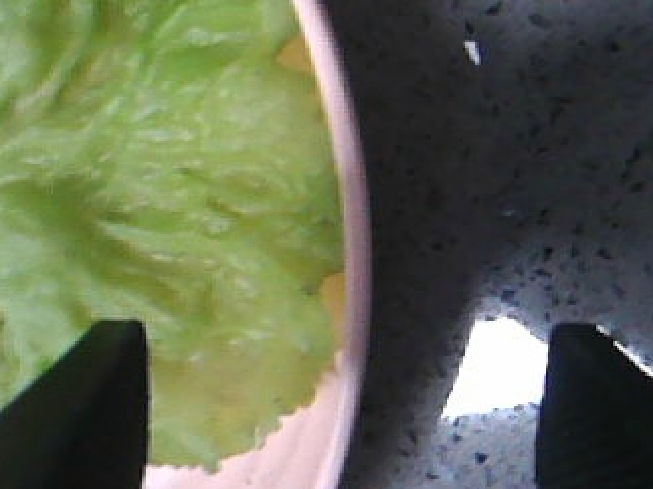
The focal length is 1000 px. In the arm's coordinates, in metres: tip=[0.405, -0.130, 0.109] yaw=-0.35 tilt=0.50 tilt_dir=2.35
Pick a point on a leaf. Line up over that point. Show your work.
Leaf: at (47, 120)
Going straight down, the gripper lands at: (483, 290)
Offset right in the picture: about -0.074 m
Offset up in the picture: about 0.025 m
Picture right, in the arm's axes = (cos(yaw), sin(yaw)) = (cos(-0.35), sin(-0.35)) = (0.939, -0.343)
Picture up, in the arm's axes = (-sin(yaw), cos(yaw)) = (0.343, 0.939)
Move = offset right * picture right + offset up * picture up = -0.074 * (0.939, -0.343) + 0.025 * (0.343, 0.939) = (-0.061, 0.049) m
Goal = tip + move = (0.405, -0.130) + (-0.061, 0.049) = (0.344, -0.081) m
Length of the move = sqrt((-0.061)^2 + 0.049^2) = 0.078 m
Lined up to begin with (within 0.02 m)? 0.078 >= 0.02, so no
